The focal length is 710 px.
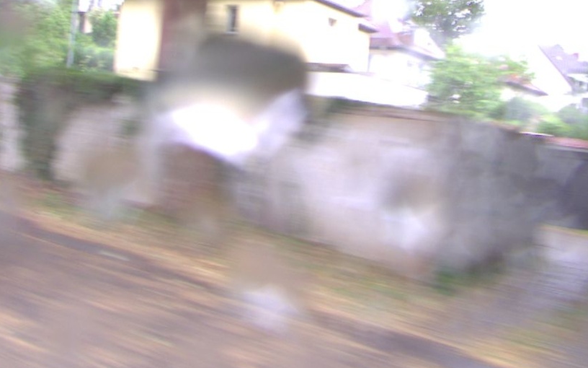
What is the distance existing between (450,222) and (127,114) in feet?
19.6

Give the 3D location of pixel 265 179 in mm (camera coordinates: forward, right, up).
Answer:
(10878, -420, 79)

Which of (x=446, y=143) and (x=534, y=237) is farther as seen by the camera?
(x=534, y=237)

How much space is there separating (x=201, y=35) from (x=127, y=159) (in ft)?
12.2

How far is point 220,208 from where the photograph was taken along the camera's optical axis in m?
9.78

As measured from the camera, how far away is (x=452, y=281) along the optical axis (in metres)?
9.57

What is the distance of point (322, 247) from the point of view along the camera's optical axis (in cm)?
1007

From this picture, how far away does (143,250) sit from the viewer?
9026mm

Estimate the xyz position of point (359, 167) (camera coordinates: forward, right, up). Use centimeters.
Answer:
(994, 93, 23)

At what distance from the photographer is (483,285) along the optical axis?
10.1m

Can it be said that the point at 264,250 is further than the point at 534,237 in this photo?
No

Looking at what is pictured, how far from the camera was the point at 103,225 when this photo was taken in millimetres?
10034

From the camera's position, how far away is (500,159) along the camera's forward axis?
11533 mm

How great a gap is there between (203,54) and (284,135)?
1.81 meters

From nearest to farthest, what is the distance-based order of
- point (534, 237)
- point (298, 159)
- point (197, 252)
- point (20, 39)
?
point (197, 252) < point (298, 159) < point (534, 237) < point (20, 39)

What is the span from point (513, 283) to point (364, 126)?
143 inches

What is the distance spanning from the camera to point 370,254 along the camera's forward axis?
32.3ft

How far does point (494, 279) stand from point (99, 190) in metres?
6.98

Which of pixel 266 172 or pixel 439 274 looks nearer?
pixel 439 274

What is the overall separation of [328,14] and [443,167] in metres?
28.0

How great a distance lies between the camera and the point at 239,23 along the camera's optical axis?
3619 centimetres

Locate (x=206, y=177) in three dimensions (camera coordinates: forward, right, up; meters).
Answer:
(9.71, -1.17, 0.10)

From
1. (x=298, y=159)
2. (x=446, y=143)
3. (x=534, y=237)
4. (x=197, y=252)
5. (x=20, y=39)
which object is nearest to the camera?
(x=197, y=252)
